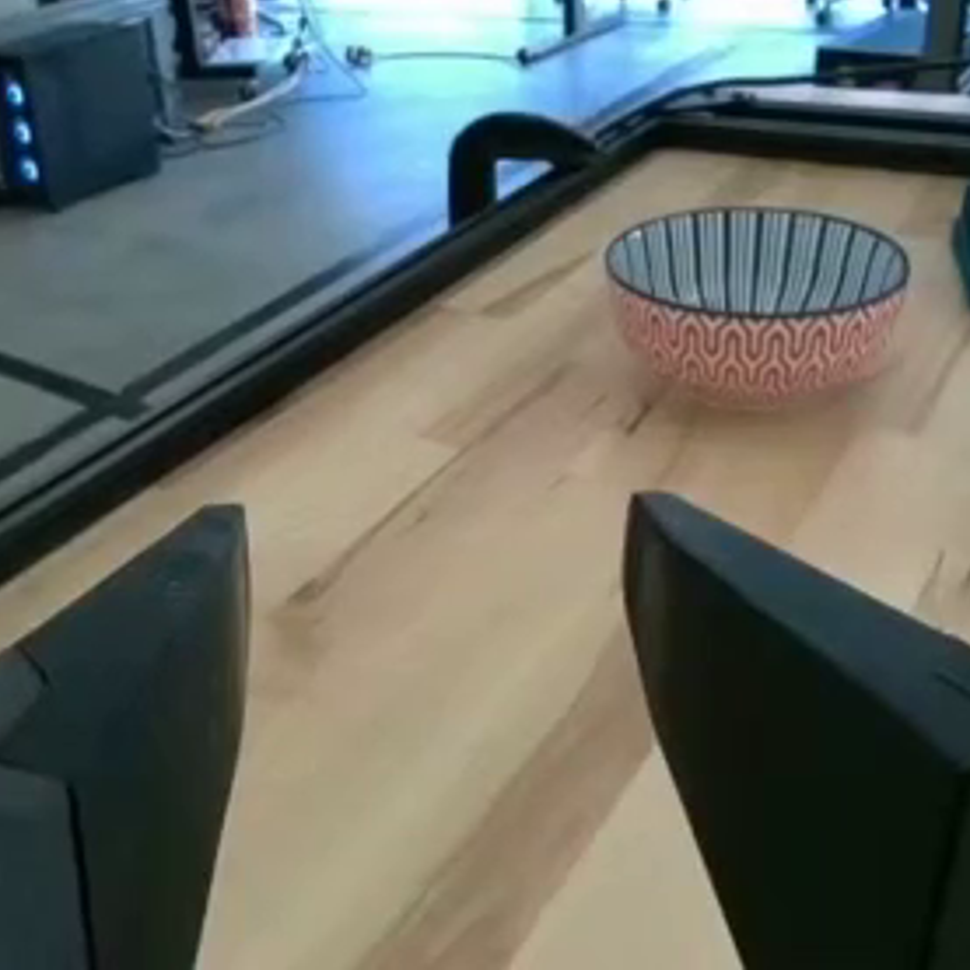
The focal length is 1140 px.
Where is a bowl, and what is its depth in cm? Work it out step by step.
Position in the image: (754, 334)
Edge pixels: (614, 308), (901, 308)
Apparent size = 901 - 614 = 287 px
Real size ≈ 10.9 cm
Distance = focal length · real size / apparent size = 1140 · 10.9 / 287 = 43.3 cm
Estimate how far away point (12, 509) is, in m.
0.430
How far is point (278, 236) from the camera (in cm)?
301.9
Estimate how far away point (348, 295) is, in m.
0.578
